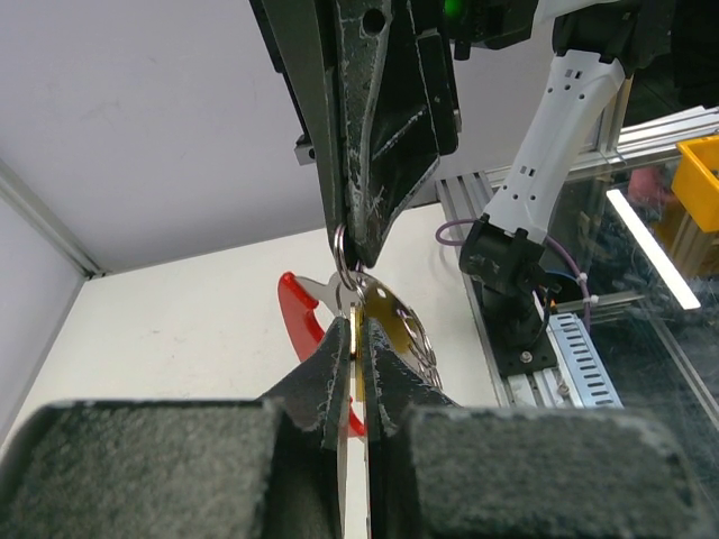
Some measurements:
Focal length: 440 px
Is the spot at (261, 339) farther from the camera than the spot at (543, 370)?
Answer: yep
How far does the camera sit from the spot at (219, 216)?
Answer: about 81.9 cm
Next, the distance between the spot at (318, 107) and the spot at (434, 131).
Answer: about 5.9 cm
